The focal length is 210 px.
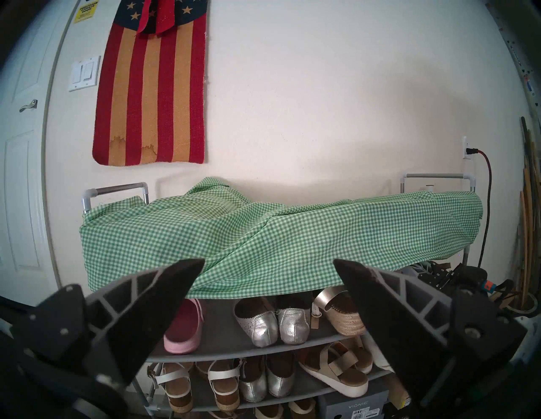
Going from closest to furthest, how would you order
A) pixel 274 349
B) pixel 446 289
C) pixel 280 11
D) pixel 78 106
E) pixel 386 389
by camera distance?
pixel 446 289 → pixel 274 349 → pixel 386 389 → pixel 78 106 → pixel 280 11

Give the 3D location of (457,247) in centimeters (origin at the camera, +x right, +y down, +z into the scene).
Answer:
(42.3, 8.7, 39.7)

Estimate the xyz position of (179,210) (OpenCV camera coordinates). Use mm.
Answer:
(-148, 4, 335)

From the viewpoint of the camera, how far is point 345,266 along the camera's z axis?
101mm

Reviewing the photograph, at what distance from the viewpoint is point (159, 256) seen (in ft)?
0.935

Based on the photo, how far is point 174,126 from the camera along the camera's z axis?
594 mm

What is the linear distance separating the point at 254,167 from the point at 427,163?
687 millimetres

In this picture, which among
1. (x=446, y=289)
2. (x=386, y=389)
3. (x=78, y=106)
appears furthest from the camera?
(x=78, y=106)

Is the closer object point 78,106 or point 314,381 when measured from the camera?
point 314,381

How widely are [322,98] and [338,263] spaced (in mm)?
695

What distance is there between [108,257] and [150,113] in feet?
1.595

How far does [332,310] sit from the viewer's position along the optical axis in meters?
0.439

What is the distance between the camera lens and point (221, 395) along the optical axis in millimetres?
384

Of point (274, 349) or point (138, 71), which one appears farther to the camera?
point (138, 71)

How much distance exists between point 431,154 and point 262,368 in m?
0.958

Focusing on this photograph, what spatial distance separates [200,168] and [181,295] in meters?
0.583

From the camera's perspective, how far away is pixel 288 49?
24.59 inches

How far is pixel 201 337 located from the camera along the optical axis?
43.0 cm

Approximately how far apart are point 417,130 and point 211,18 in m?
0.851

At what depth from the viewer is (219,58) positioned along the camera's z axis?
0.596m

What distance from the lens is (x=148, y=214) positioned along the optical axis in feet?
1.032

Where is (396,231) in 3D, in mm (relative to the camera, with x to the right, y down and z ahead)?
(223, 40, 343)

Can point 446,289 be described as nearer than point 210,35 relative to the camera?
Yes
